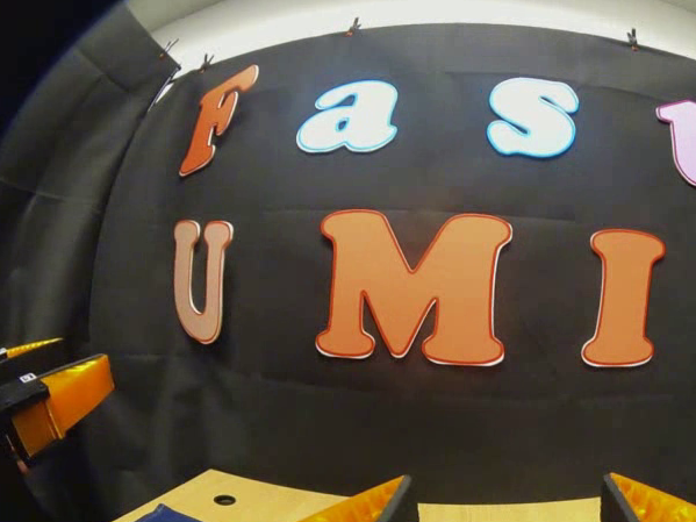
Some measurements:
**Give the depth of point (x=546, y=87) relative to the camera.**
The photo places point (x=546, y=87) at a depth of 65.8 centimeters.

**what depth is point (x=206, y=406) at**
The range from the camera to point (x=206, y=406) is 73.5 centimeters.

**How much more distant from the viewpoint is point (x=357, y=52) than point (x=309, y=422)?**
The additional distance from the camera to point (x=357, y=52), beyond point (x=309, y=422), is 10.7 centimeters.

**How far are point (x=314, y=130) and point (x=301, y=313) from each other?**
Point (x=301, y=313) lies at a distance from point (x=314, y=130) of about 42.3 centimeters.

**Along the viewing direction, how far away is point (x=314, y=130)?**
Looking through the camera, point (x=314, y=130) is about 76.7 centimeters away.

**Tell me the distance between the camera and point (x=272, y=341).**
The camera sees point (x=272, y=341) at a depth of 71.0 centimeters.

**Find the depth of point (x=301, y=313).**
The camera depth at point (x=301, y=313) is 70.1 centimeters.

